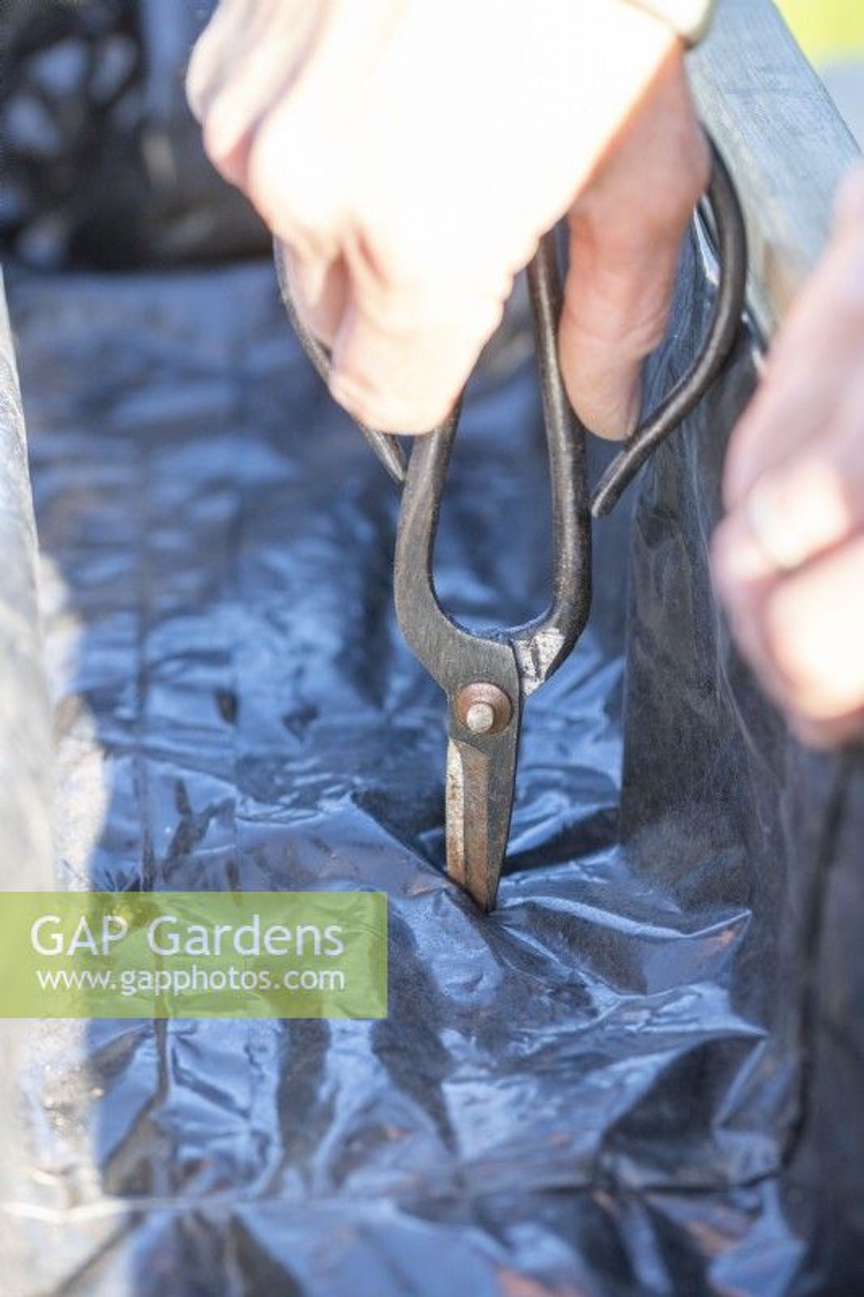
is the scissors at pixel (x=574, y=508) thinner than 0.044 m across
No.
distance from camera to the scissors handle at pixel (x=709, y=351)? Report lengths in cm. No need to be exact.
~49 cm.
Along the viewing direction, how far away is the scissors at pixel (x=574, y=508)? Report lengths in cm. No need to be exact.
~52 cm.
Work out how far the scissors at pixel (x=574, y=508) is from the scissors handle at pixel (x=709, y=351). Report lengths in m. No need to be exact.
~0.05 m.
